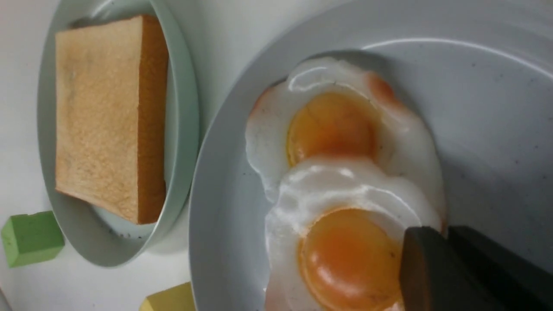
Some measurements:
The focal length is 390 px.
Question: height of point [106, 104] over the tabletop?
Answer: 0.8 inches

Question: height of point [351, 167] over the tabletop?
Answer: 0.8 inches

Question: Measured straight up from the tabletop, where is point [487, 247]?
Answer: 1.1 inches

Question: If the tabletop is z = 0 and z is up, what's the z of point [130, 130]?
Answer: 0.8 inches

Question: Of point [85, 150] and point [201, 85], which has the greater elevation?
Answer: Point [85, 150]

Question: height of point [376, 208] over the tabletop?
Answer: 0.8 inches

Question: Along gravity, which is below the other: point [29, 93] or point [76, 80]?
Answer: Point [29, 93]

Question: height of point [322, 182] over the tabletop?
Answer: 0.9 inches

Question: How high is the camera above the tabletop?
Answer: 5.4 inches

